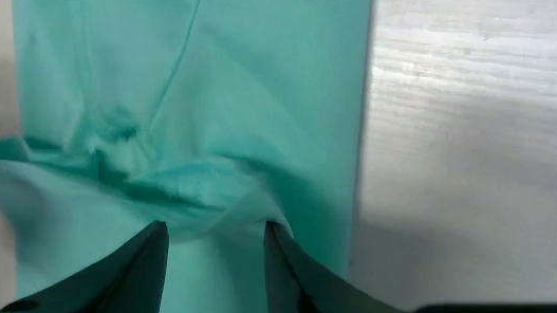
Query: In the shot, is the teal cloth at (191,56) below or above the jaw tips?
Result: above
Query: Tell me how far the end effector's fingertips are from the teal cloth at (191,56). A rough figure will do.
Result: 9 cm
